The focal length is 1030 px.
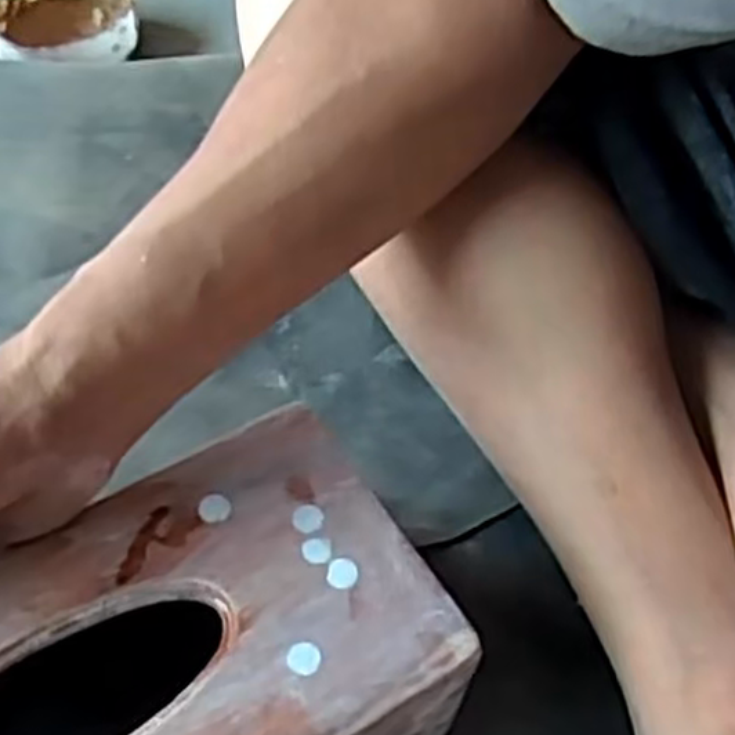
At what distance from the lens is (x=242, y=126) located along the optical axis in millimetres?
351

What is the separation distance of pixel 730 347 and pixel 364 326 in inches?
7.48

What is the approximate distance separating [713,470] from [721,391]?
0.037 m

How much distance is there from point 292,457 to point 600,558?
12.9 centimetres

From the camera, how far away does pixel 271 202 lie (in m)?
0.348

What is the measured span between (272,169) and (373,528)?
5.31 inches

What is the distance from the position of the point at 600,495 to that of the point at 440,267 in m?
0.111

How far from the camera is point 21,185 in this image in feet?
1.882

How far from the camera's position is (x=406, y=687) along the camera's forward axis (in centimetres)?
35.0

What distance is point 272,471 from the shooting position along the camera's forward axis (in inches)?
15.52

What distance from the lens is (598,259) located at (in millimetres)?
406

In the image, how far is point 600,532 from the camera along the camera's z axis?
1.353 feet

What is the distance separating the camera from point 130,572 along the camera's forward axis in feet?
1.202

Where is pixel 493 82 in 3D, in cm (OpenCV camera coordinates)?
(4.4, -10.0, 36.0)

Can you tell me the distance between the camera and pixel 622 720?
0.439 meters

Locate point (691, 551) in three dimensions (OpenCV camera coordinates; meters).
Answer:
(0.128, 0.072, 0.408)

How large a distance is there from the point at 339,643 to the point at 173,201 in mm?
161

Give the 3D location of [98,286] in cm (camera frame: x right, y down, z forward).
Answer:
(-8.8, -2.7, 34.0)
